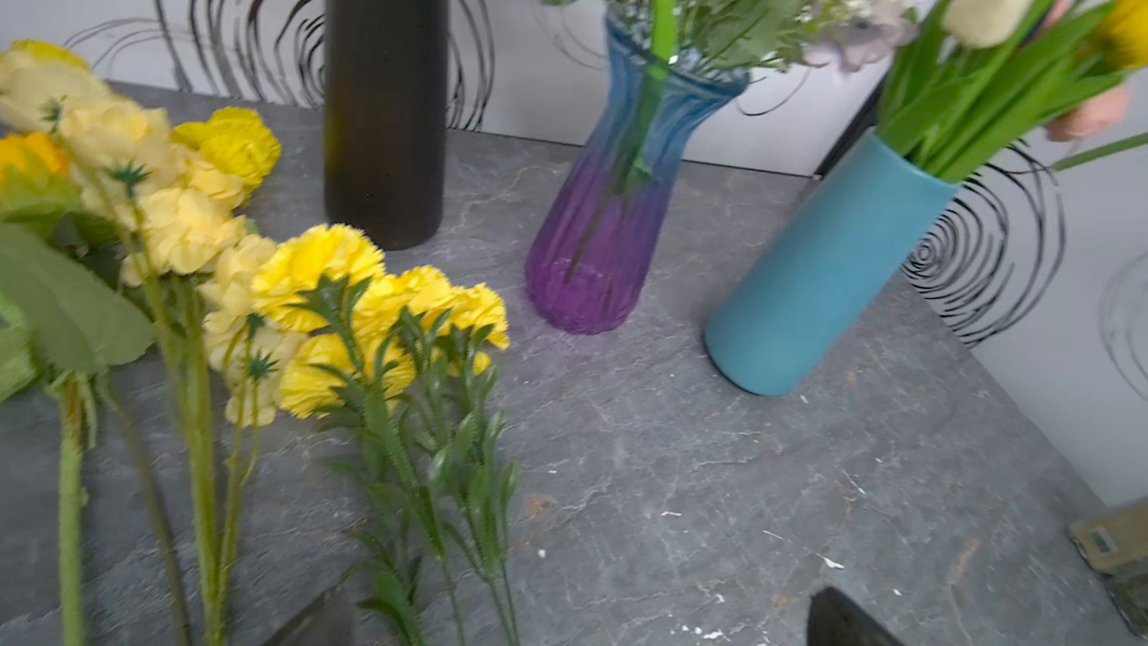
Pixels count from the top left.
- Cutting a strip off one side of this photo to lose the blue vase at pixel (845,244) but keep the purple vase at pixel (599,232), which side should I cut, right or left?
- right
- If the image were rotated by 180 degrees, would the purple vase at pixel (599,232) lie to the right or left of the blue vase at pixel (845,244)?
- right
